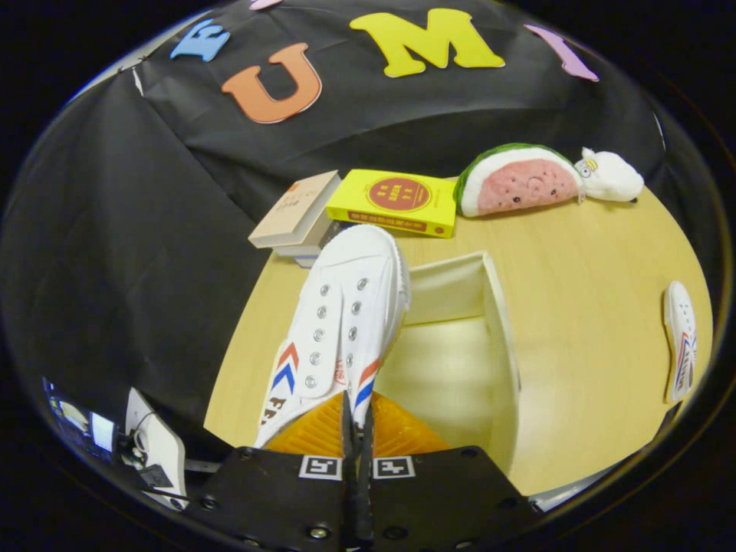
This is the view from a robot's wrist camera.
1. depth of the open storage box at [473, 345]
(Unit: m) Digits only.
0.316
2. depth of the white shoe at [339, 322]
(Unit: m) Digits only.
0.153
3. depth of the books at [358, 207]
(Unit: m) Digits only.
0.506
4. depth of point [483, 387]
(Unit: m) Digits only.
0.266
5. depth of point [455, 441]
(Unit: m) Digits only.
0.227
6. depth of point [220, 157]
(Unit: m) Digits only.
0.737
